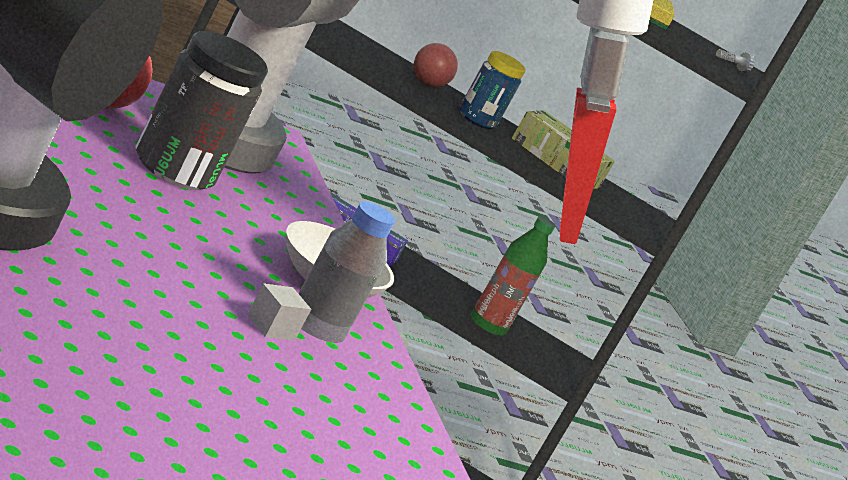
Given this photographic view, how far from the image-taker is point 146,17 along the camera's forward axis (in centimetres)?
146.9

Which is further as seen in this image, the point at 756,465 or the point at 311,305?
the point at 756,465

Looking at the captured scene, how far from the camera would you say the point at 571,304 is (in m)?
4.304

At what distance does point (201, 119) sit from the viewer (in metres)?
1.703

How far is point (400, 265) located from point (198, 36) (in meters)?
1.579

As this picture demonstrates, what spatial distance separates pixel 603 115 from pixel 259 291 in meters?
0.310

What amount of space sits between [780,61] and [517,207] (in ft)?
5.766

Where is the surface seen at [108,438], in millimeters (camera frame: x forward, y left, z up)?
(1331, 198, -124)

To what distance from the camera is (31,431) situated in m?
1.295

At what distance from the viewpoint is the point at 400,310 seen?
3.859 metres

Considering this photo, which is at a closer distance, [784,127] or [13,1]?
[13,1]

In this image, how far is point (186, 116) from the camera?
1.703m

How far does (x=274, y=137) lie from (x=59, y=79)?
16.83 inches

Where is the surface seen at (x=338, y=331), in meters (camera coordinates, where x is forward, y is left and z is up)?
(1.609, 0.065, -0.069)

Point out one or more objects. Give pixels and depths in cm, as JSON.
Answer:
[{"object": "jar", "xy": [202, 111], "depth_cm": 170.0}, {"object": "block", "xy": [279, 312], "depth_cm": 155.8}]

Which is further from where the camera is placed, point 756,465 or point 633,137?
point 633,137

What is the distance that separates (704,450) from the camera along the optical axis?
3969 mm

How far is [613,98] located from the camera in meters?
1.665
